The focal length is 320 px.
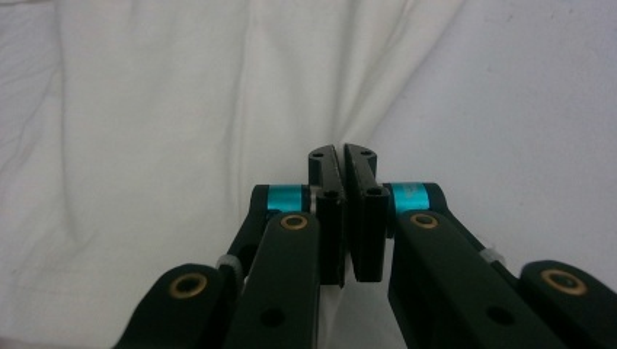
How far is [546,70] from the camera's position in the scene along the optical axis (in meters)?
0.141

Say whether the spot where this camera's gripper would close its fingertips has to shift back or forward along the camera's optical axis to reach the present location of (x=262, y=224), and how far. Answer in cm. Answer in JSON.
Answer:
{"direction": "back", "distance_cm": 3.1}

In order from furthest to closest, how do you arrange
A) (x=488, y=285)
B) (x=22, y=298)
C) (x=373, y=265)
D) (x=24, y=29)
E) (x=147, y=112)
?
(x=24, y=29)
(x=147, y=112)
(x=22, y=298)
(x=373, y=265)
(x=488, y=285)

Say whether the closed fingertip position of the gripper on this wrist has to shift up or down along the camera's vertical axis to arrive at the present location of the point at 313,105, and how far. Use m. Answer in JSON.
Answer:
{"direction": "up", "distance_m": 0.037}

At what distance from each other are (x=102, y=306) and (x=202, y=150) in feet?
0.213

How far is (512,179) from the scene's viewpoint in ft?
0.375

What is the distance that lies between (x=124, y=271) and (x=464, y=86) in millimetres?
155

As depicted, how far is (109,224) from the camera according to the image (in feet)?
0.385

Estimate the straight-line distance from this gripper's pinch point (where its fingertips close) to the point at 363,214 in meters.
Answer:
0.032

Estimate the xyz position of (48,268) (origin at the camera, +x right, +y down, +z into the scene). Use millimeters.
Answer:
(-92, 34, 112)

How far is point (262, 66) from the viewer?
156 millimetres

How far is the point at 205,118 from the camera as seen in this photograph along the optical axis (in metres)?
0.141

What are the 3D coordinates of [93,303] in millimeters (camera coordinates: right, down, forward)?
(-70, 42, 103)

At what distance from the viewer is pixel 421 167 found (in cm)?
12.1

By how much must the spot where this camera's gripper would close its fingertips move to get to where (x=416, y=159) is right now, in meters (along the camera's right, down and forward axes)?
(0.033, -0.012, 0.011)

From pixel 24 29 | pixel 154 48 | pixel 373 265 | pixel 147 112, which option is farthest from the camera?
pixel 24 29

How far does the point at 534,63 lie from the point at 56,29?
0.885 ft

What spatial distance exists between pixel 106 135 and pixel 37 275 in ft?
0.203

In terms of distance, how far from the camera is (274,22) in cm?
17.5

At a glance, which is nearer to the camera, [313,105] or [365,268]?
[365,268]

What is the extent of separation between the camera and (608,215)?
102 mm

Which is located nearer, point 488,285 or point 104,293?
point 488,285

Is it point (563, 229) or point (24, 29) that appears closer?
point (563, 229)

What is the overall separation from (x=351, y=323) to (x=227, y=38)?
15.2 centimetres

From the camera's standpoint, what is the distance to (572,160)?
116mm

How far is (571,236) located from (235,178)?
0.116 metres

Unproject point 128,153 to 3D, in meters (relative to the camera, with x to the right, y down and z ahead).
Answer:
(-0.077, -0.009, 0.135)
